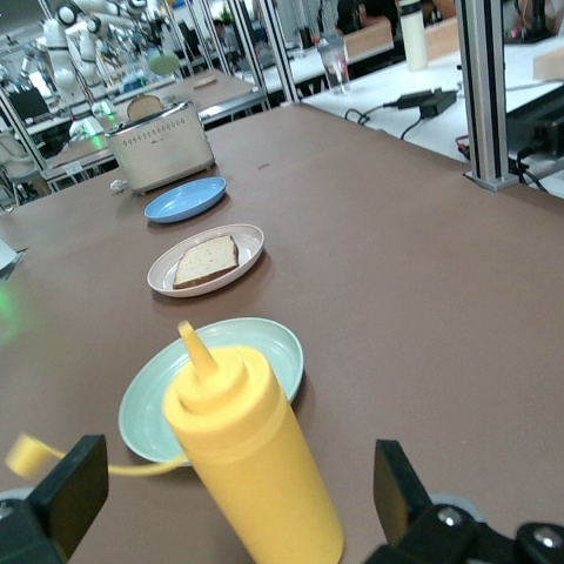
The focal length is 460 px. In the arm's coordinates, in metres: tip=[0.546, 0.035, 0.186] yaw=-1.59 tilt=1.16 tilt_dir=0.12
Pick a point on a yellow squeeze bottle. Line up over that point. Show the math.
Yellow squeeze bottle: at (229, 414)
Going straight down, the gripper lands: below the image
Error right in the image: about -0.017 m
Error up in the image: about 0.038 m
Image right, in the arm's axes = (cos(yaw), sin(yaw)) = (cos(-1.59), sin(-1.59)) = (-0.019, -1.000)
Image up, in the arm's axes = (-sin(yaw), cos(yaw)) = (1.000, -0.019)
Move = error right * image right + error up * image up = -0.017 * (-0.019, -1.000) + 0.038 * (1.000, -0.019) = (0.038, 0.016) m
Goal = tip + move = (0.546, 0.035) + (0.038, 0.016) = (0.584, 0.051) m
Length of the move = sqrt(0.038^2 + 0.016^2) = 0.041 m
Already lined up (within 0.02 m)? 0.041 >= 0.02, so no
